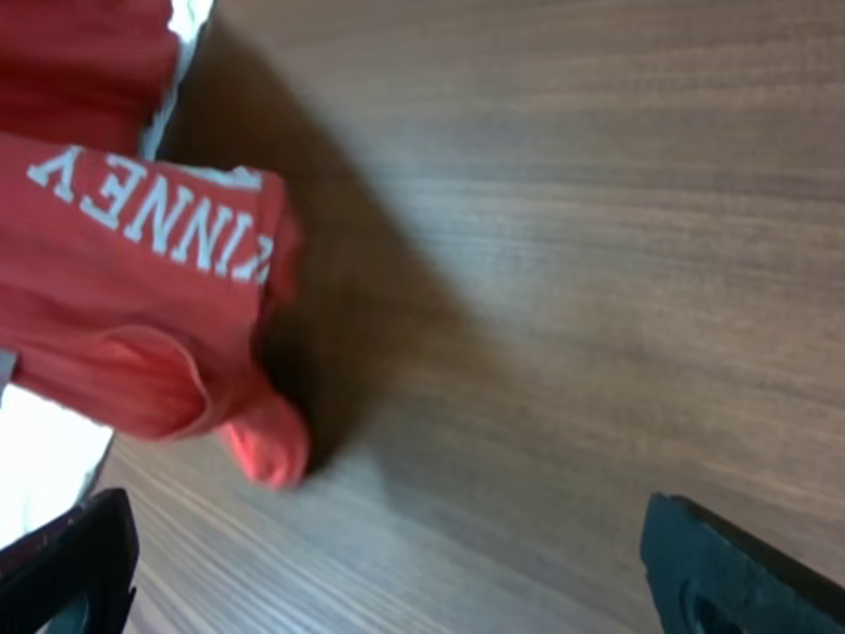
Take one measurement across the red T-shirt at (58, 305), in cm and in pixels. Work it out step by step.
Physical size: about 12.9 cm
Edge pixels: (43, 394), (86, 149)
Size in pixels = sqrt((86 - 43)^2 + (394 - 149)^2) = 249 px
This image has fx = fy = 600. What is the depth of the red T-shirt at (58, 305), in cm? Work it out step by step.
Distance = focal length * physical size / size in pixels = 600 * 12.9 / 249 = 31.1 cm
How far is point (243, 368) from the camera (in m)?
0.341
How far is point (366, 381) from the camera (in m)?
0.423
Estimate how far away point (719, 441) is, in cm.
29.7
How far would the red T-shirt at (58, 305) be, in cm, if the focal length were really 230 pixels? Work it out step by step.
Distance = focal length * physical size / size in pixels = 230 * 12.9 / 249 = 11.9 cm
